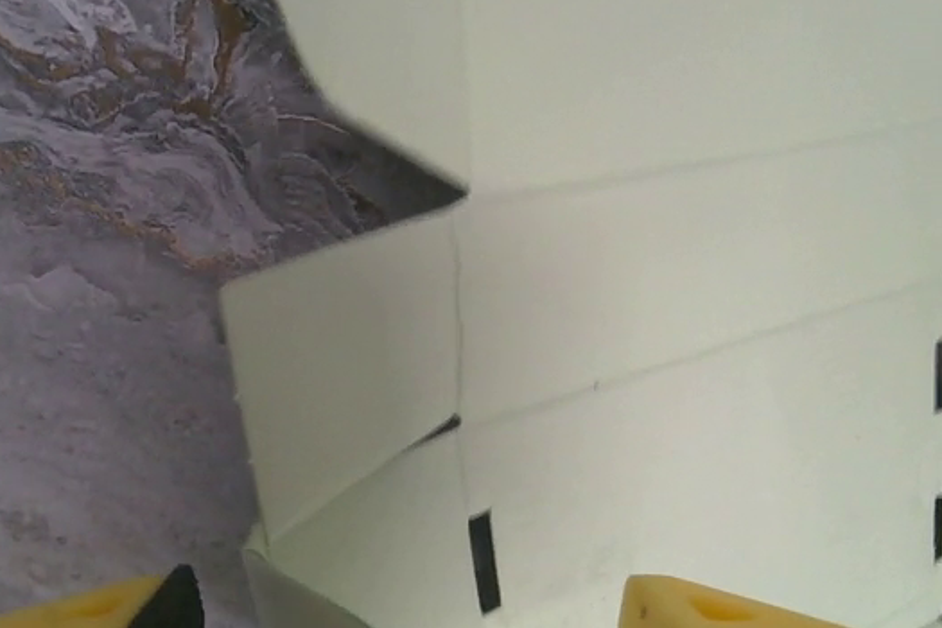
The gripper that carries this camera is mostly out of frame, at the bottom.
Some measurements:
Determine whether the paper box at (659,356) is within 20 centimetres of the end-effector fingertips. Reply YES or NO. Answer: YES
